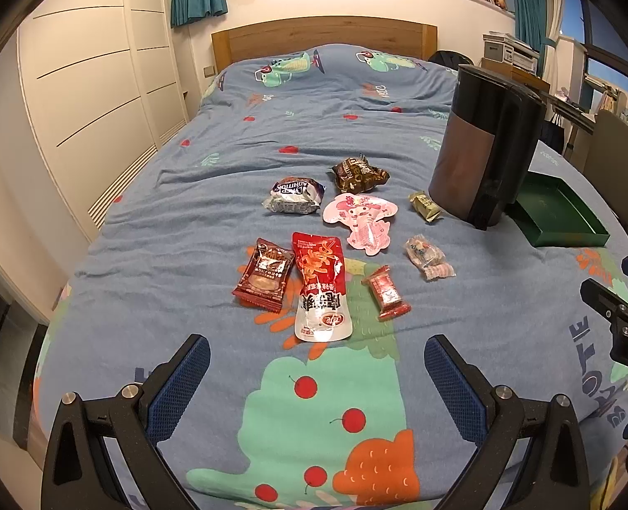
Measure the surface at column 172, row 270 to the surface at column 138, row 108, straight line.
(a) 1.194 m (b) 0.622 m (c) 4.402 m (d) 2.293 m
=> a
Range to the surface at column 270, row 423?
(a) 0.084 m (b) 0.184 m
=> b
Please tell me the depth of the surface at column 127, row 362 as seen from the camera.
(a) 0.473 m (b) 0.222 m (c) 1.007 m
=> b
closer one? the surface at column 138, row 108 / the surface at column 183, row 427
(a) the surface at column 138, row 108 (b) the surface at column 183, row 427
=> b
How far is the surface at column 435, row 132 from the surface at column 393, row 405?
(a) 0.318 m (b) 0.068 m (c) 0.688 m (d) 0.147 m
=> c
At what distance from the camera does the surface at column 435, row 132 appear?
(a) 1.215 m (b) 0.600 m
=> b
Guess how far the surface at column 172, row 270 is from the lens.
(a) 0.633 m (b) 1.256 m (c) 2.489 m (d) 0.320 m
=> d
